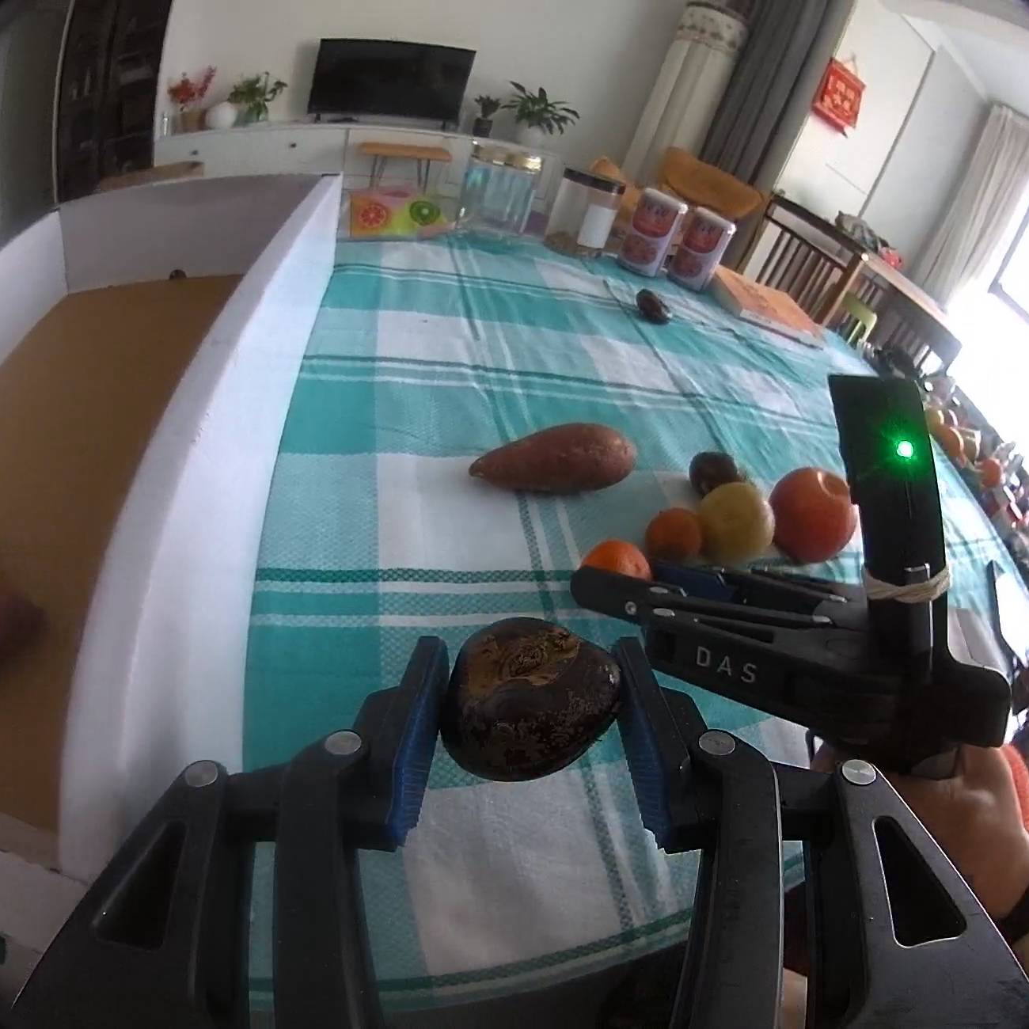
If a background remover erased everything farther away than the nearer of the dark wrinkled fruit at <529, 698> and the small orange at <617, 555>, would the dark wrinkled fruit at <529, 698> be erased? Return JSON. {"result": "no"}
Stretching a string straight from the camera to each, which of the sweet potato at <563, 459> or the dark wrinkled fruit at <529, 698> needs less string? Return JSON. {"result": "the dark wrinkled fruit"}
